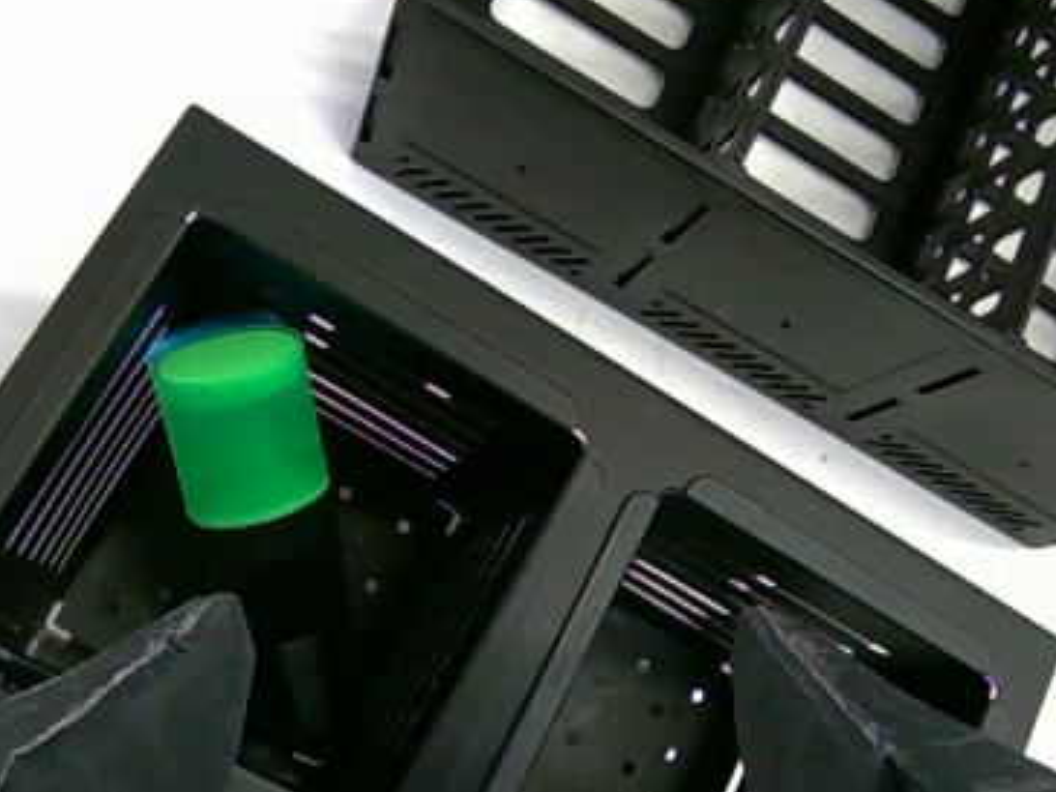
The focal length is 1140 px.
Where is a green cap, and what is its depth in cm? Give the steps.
Pixel: (230, 387)
Endpoints: (221, 332), (258, 522)
Apparent size = √((258 - 221)² + (522 - 332)²) = 194 px
True size ≈ 3.5 cm
Distance = focal length × true size / apparent size = 1140 × 3.5 / 194 = 20.6 cm
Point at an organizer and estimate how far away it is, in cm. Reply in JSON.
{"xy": [970, 114], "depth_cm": 37.8}
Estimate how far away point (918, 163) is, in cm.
37.9
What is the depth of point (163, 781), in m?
0.12
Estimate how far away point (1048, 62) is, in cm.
33.9
